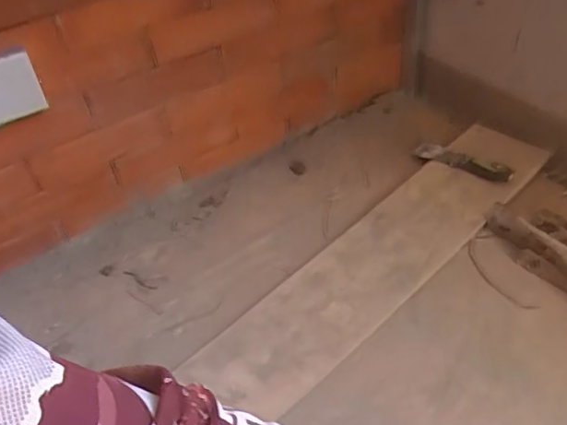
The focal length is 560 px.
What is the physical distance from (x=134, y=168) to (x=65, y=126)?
0.129 meters

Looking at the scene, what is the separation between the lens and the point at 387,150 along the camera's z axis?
101.0 centimetres

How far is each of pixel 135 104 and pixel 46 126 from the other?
0.445 ft

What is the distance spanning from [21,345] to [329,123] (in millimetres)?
896

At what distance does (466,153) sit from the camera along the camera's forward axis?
104.7cm

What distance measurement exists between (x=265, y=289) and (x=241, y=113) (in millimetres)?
356

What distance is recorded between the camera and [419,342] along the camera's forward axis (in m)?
0.720

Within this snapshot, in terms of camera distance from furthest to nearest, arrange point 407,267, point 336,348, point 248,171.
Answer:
point 248,171 → point 407,267 → point 336,348

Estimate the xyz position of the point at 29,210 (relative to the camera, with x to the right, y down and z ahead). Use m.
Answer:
(-0.393, -0.003, 0.863)

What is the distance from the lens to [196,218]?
3.179ft

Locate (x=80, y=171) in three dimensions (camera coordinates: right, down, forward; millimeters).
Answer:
(-324, -65, 891)

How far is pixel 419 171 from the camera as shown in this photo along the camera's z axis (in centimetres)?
98.0

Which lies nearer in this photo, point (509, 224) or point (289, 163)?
point (509, 224)

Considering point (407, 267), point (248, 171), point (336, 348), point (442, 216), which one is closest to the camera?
point (336, 348)

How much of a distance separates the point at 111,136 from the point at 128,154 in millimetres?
43

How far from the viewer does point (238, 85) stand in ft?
3.184

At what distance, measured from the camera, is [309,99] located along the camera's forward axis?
105.0 centimetres

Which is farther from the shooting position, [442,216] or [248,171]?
[248,171]

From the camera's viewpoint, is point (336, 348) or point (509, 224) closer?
point (336, 348)

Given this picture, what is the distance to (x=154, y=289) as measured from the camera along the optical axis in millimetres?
856

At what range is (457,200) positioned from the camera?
3.036 ft

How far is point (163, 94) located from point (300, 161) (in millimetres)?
276

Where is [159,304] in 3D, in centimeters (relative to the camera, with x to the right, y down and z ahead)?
(-18.5, 13.7, 82.5)
